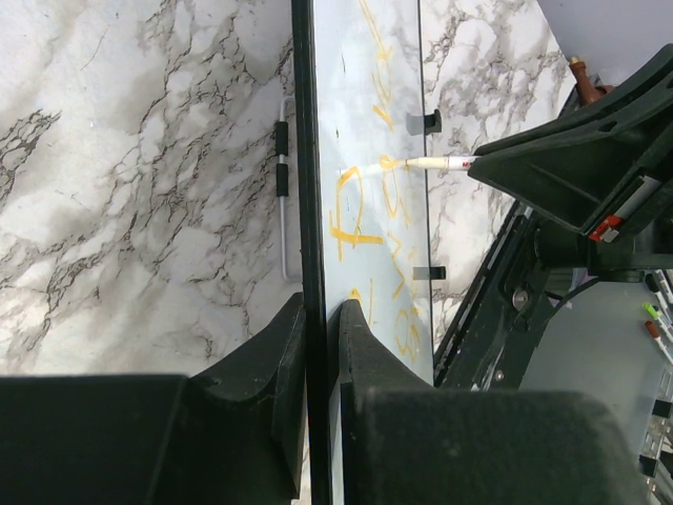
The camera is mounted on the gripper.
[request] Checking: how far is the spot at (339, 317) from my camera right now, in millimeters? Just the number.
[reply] 136
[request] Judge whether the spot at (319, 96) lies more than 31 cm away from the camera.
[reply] no
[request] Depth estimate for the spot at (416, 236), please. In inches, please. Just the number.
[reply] 12.7
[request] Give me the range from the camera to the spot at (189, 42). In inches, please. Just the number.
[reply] 11.8
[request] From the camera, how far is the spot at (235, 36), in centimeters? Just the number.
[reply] 31.9
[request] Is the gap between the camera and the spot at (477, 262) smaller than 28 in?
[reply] yes
